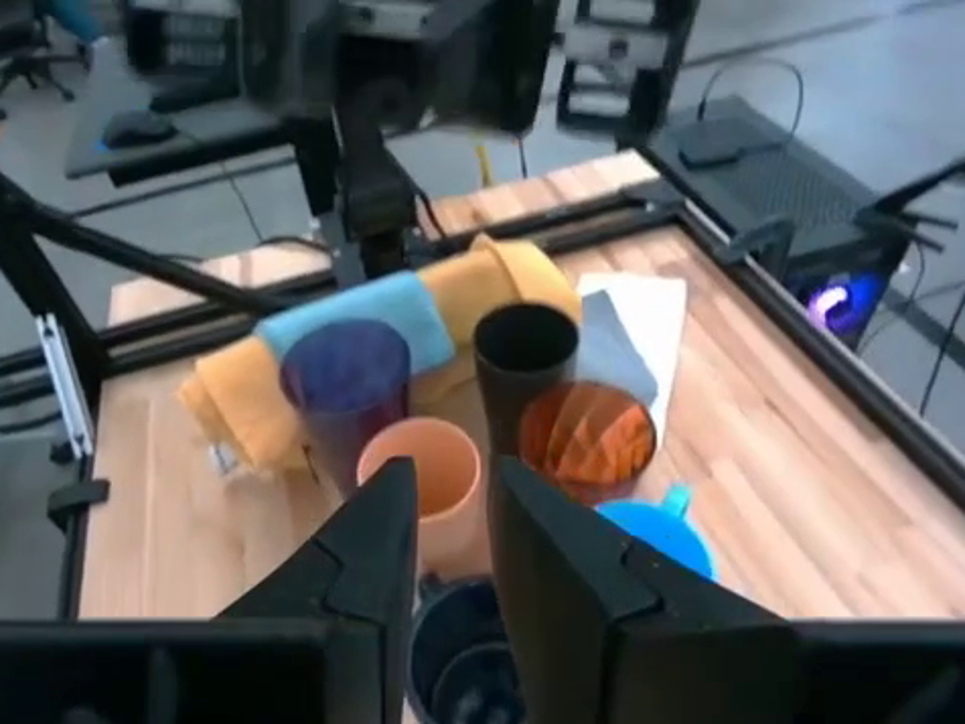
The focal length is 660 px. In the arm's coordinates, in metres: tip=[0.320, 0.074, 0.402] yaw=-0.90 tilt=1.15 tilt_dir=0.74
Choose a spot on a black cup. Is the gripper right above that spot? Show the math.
Black cup: pixel (526, 355)
Going straight down, the gripper lands: below the image
Error right in the image ≈ 0.047 m
Error up in the image ≈ 0.305 m
Image right, in the arm's axes = (cos(yaw), sin(yaw)) = (cos(-0.90), sin(-0.90)) = (0.622, -0.783)
Image up, in the arm's axes = (-sin(yaw), cos(yaw)) = (0.783, 0.622)
Move = error right * image right + error up * image up = 0.047 * (0.622, -0.783) + 0.305 * (0.783, 0.622) = (0.268, 0.153) m
New position = tip + move = (0.320, 0.074) + (0.268, 0.153) = (0.588, 0.227) m
Length of the move = sqrt(0.268^2 + 0.153^2) = 0.309 m
Lined up (within 0.02 m)? 0.309 >= 0.02, so no
